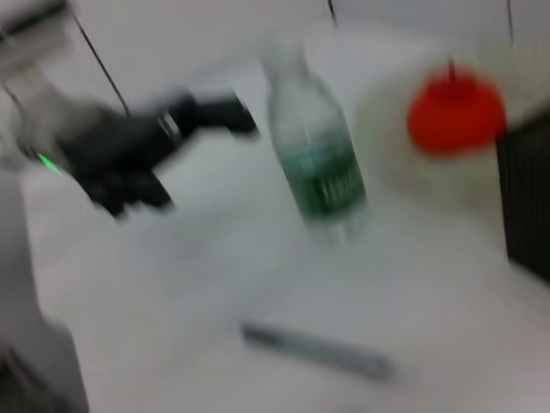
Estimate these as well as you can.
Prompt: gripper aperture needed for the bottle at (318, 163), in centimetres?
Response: about 5.7 centimetres

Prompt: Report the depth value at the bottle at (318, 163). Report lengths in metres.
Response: about 0.387 metres

